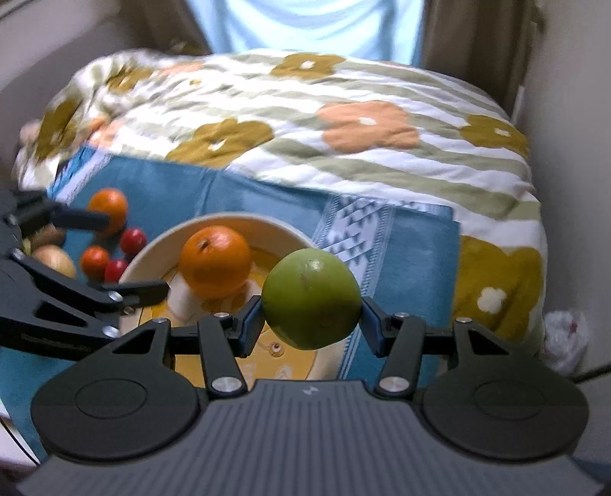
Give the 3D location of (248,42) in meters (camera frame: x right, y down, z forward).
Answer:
(-0.342, -1.099, 1.334)

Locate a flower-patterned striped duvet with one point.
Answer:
(343,126)

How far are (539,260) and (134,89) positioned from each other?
1.49 m

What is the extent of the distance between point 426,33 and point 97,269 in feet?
4.56

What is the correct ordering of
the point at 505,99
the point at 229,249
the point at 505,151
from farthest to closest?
the point at 505,99
the point at 505,151
the point at 229,249

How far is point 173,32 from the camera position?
1.29m

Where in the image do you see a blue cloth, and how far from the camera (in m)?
[172, 190], 0.331 m

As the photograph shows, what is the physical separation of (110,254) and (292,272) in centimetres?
27.3

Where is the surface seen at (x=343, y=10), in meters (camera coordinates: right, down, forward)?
(0.170, -1.103, 1.077)

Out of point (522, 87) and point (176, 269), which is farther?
point (522, 87)

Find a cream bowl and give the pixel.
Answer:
[160, 244]

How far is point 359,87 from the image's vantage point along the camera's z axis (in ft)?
2.75

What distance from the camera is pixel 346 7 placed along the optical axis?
41.75 inches

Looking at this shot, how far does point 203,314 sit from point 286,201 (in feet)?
0.49

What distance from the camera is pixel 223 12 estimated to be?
1199 millimetres

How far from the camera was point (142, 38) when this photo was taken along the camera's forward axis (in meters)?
1.26

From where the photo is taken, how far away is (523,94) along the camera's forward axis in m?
0.84

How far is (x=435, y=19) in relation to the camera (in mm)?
845

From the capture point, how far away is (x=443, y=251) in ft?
0.82

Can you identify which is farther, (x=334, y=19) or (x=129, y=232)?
(x=334, y=19)
